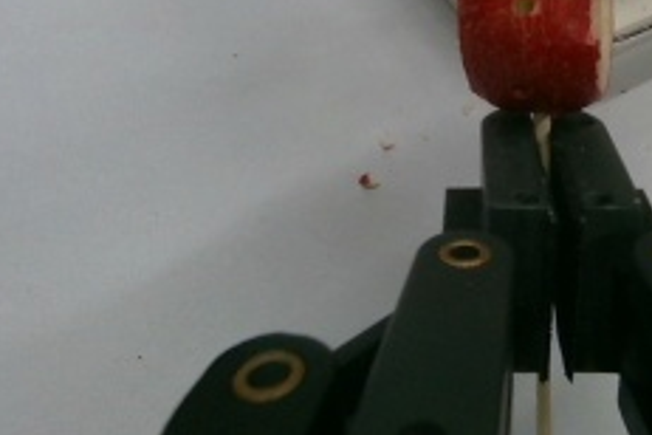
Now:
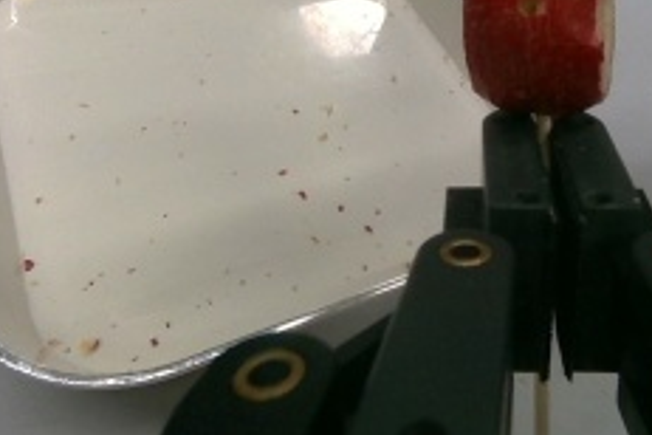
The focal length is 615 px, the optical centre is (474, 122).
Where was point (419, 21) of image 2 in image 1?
out of view
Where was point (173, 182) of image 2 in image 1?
out of view
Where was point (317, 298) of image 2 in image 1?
out of view
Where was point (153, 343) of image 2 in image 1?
hidden
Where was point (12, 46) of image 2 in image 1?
out of view
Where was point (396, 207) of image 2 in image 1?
out of view
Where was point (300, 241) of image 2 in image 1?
out of view
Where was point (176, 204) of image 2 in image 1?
out of view
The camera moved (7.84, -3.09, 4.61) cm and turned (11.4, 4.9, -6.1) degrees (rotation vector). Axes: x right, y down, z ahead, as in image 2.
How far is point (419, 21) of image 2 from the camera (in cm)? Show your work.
In image 1: out of view, so can't triangulate
Depth by eye ≈ 23.4 cm
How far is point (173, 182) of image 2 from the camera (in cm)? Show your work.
In image 1: out of view, so can't triangulate
Depth by eye ≈ 15.4 cm
